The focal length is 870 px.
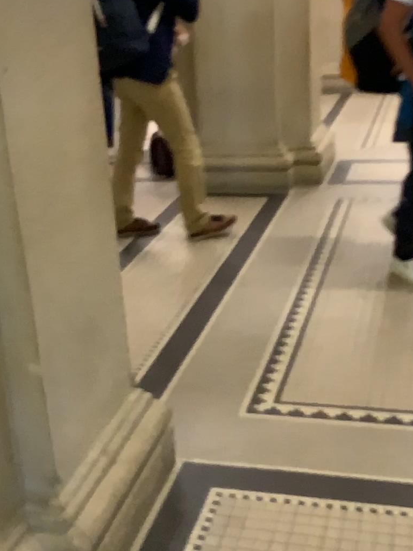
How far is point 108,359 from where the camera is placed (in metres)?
2.34

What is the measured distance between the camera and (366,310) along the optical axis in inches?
146

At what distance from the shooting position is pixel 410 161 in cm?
386

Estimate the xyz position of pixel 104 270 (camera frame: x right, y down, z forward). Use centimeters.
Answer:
(-27, -1, 230)

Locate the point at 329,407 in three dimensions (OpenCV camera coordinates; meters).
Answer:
(0.42, 0.45, 2.94)

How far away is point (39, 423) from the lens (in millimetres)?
2000

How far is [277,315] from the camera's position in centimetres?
372

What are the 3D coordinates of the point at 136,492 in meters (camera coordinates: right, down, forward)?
(-0.19, 0.59, 2.35)

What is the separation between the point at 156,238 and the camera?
4.80 meters

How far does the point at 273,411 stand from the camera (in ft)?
9.65

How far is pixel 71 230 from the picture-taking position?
2090mm

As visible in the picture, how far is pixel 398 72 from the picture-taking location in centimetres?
366
